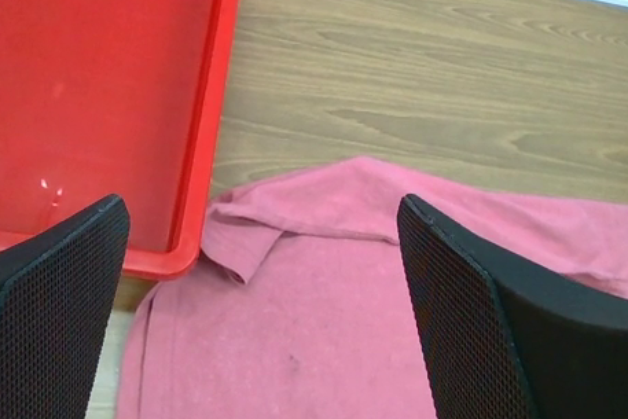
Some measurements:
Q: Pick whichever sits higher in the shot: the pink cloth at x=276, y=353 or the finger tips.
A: the finger tips
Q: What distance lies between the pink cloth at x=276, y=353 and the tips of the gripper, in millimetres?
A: 262 millimetres
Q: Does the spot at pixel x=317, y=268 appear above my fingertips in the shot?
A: no
